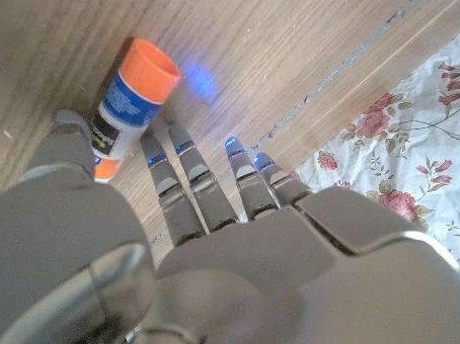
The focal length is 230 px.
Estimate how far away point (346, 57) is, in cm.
25.4
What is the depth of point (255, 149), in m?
0.316
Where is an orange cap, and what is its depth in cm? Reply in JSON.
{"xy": [150, 74], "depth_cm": 11.1}
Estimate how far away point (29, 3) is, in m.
0.088
